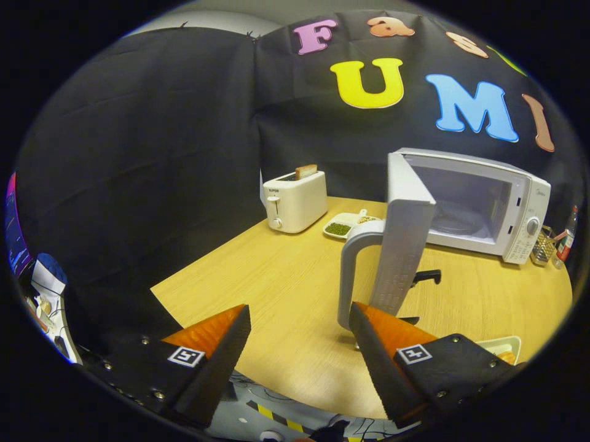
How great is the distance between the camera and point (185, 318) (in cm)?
29.8

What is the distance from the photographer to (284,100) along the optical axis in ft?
2.671

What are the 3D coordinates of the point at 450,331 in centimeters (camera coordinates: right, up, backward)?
(23.4, -19.0, -18.7)

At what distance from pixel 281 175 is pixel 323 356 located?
96.3 centimetres

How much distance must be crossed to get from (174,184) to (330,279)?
0.664 m

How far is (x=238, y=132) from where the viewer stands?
83.7cm

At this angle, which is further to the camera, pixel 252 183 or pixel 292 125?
pixel 252 183

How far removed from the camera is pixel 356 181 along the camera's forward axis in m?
0.839

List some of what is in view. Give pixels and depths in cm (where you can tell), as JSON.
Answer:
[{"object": "white divided tray", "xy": [346, 226]}, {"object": "light dish", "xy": [507, 345]}, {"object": "pale curved handle", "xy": [349, 269], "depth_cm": 15.2}]

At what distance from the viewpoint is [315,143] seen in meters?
0.854

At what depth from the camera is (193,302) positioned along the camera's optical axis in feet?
1.138

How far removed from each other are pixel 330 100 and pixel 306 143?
26.5cm

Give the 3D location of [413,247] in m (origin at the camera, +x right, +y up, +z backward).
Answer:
(0.077, -0.019, -0.114)

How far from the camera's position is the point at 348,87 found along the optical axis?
644mm

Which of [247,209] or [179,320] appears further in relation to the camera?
[247,209]

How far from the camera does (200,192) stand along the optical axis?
2.488ft

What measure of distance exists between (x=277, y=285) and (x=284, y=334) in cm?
13.1

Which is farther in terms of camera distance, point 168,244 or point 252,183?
point 252,183
